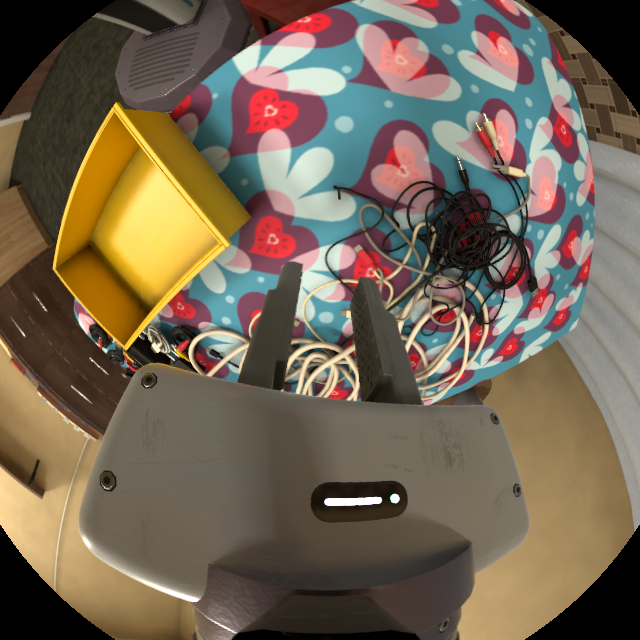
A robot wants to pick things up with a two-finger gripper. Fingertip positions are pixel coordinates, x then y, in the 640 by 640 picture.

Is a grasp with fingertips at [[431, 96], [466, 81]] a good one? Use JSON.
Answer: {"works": false, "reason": "misses"}

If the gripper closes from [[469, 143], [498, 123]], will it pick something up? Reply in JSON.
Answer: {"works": true}

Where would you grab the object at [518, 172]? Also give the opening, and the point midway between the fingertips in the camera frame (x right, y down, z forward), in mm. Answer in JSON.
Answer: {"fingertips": [[498, 189], [500, 121]], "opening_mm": 73, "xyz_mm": [171, -156, 127]}

